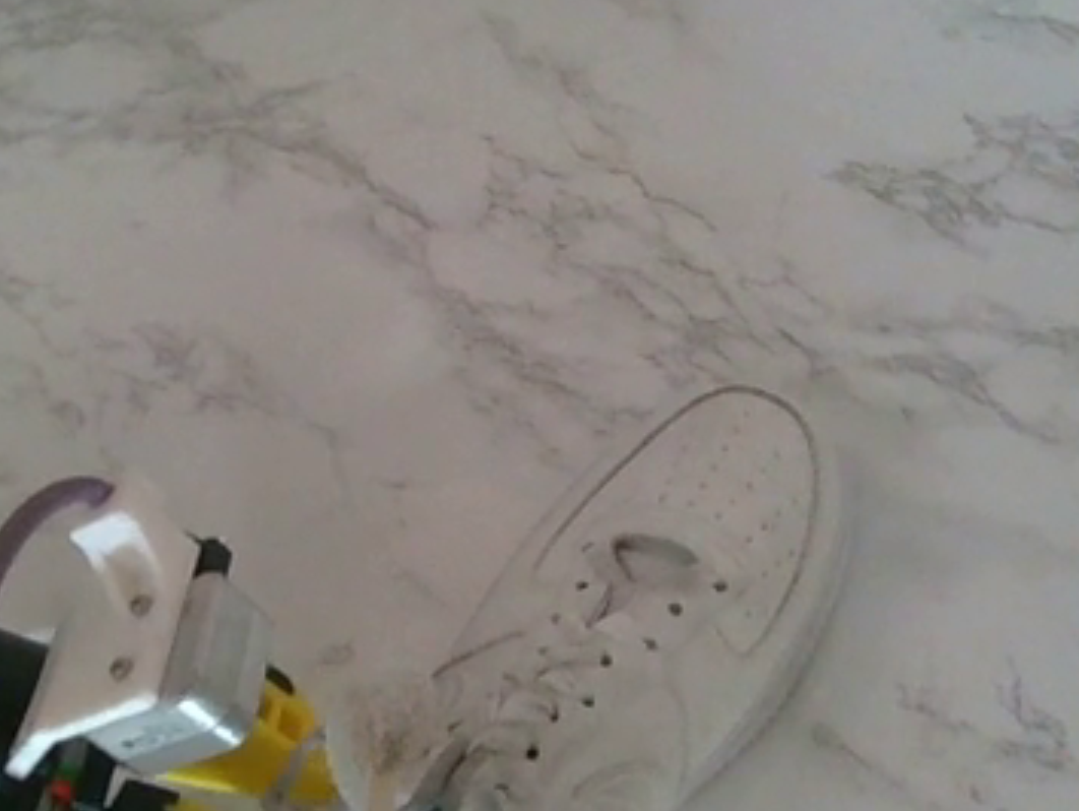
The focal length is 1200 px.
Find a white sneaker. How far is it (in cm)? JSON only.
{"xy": [650, 623], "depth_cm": 33.3}
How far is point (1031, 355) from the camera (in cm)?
41.2
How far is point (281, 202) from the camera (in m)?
0.576
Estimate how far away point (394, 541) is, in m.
0.461
